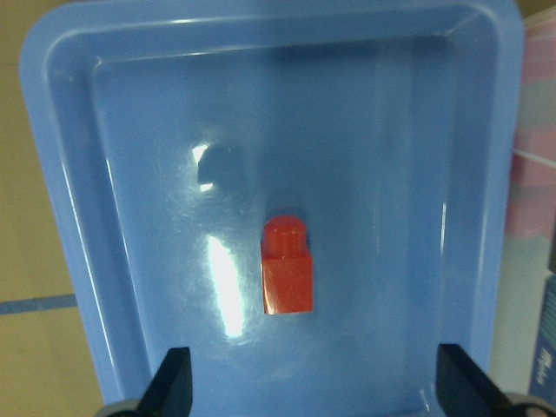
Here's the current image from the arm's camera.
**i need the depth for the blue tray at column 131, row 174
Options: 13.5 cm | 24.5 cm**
24.5 cm

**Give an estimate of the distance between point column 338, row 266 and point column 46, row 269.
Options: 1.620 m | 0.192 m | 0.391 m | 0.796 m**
0.192 m

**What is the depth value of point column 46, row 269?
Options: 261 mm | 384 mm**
261 mm

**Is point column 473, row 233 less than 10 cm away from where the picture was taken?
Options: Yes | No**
No

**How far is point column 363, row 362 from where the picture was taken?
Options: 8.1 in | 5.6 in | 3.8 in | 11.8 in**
11.8 in

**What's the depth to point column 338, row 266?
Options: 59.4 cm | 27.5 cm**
27.5 cm

